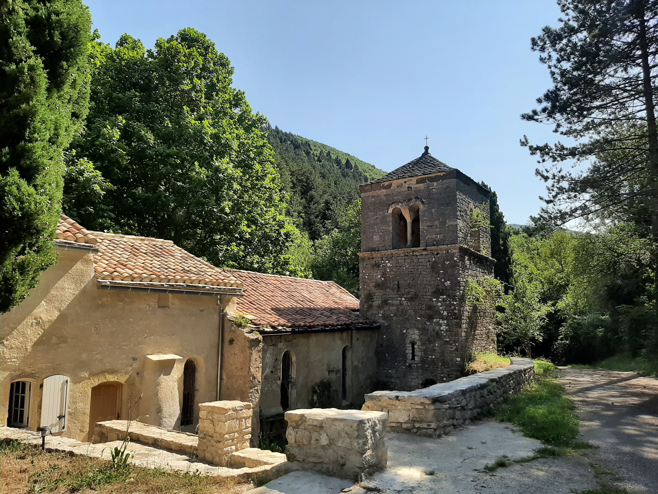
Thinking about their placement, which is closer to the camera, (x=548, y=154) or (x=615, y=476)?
(x=615, y=476)

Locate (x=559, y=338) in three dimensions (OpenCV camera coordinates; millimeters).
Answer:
(14458, 5723, 25859)

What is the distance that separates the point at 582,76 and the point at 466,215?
617cm

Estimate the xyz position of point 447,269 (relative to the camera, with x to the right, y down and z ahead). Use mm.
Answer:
(4511, 845, 15656)

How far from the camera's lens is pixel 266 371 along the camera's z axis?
1145 centimetres

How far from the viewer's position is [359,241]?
3058cm

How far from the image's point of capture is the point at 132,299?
8898mm

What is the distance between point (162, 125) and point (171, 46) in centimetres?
397

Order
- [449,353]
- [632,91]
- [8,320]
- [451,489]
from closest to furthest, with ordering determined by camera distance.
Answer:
[451,489]
[8,320]
[632,91]
[449,353]

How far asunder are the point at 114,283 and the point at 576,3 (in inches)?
572

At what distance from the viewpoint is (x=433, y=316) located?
15.7m

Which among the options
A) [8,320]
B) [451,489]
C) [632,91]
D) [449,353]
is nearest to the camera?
[451,489]

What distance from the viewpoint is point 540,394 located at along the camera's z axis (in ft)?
36.4

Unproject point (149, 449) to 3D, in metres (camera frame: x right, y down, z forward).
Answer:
(-2.96, 3.35, 6.82)

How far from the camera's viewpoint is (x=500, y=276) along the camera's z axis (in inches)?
995

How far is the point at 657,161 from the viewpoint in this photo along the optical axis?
9688 mm

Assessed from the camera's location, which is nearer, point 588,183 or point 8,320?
point 8,320

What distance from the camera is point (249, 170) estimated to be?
2005 centimetres

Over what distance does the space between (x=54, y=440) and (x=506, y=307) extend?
1677 cm

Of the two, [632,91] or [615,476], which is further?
[632,91]

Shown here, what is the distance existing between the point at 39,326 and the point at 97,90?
527 inches

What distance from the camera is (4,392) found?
7.04m

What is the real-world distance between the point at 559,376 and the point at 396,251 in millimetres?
8439
